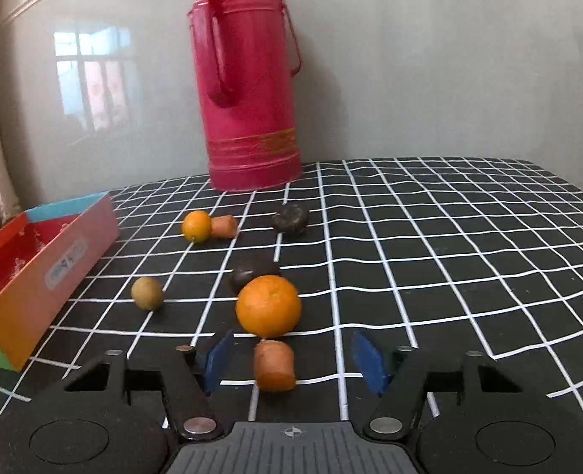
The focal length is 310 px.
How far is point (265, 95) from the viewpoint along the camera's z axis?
1.340 feet

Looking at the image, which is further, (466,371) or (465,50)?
(465,50)

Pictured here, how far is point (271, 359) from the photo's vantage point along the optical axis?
6.08 inches

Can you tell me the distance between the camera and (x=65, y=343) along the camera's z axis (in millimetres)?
194

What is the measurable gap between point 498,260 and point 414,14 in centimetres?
48.3

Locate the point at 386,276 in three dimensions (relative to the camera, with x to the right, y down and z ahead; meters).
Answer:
(0.075, 0.031, 0.240)

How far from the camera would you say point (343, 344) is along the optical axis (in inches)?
7.07

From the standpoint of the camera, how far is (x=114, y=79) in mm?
512

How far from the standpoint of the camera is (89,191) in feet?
2.014

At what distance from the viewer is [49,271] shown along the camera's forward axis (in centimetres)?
22.2

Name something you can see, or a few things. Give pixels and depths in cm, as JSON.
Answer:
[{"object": "larger orange", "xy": [269, 307], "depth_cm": 17.9}, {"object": "carrot-like stub", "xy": [275, 366], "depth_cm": 15.1}]

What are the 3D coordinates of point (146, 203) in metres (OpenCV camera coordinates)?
(-0.230, -0.056, 0.466)

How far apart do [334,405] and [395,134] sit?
0.524 m

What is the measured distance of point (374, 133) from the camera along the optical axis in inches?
21.79

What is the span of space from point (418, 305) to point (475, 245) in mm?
114

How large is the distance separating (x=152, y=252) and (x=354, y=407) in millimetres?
263

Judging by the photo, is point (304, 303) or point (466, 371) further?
point (304, 303)

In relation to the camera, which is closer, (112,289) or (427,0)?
(112,289)
